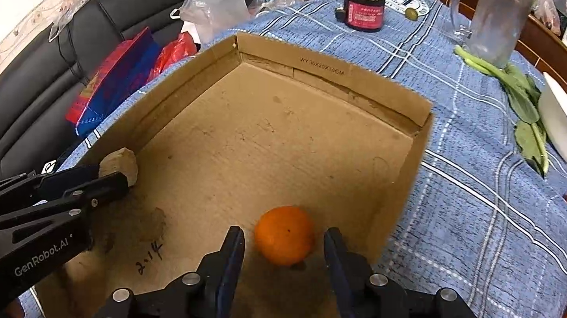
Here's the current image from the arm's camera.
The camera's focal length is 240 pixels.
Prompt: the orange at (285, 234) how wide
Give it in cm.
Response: 3.3 cm

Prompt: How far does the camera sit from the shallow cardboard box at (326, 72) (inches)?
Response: 7.6 in

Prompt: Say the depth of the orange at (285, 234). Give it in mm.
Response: 122 mm

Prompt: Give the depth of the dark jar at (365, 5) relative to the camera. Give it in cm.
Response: 24.6 cm

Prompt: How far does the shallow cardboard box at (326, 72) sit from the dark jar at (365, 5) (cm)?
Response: 15.7 cm

